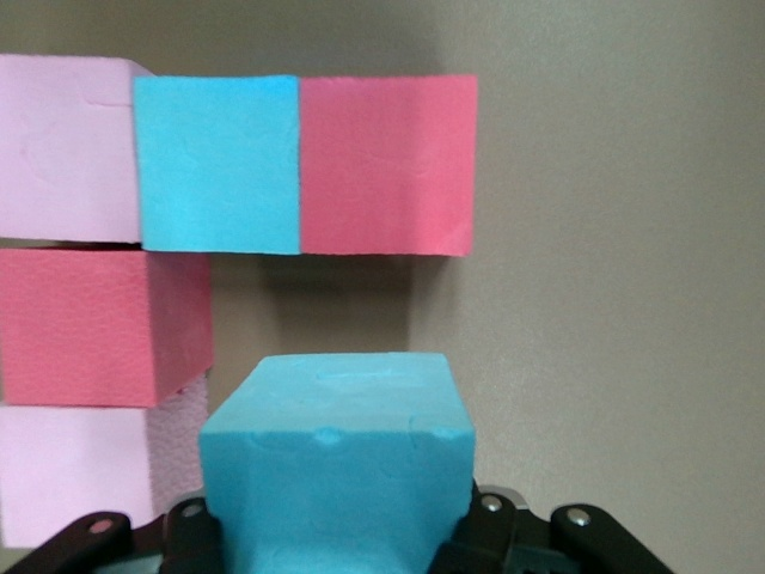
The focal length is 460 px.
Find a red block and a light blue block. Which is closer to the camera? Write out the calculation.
Red block: pixel (108, 328), depth ≈ 16.8 cm
Light blue block: pixel (338, 455), depth ≈ 9.9 cm
Compare the depths: 9.9 < 16.8
Closer to the camera: light blue block
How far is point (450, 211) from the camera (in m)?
0.15
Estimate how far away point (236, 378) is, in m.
0.23
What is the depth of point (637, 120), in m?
0.21
